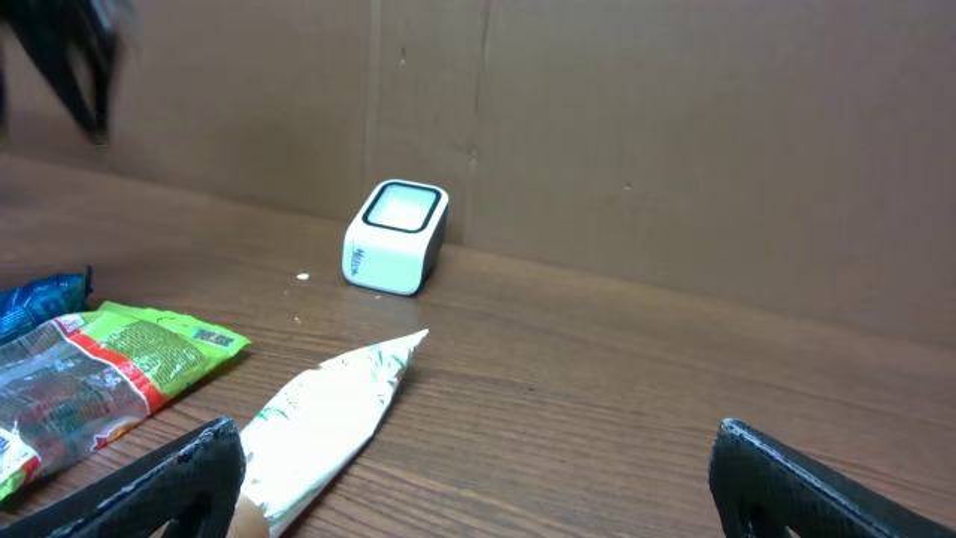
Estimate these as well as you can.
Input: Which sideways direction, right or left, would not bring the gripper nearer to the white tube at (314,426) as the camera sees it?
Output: Right.
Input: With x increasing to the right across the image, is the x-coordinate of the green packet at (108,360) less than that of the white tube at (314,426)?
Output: Yes.
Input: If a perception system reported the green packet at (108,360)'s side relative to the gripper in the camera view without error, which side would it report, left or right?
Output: Left.
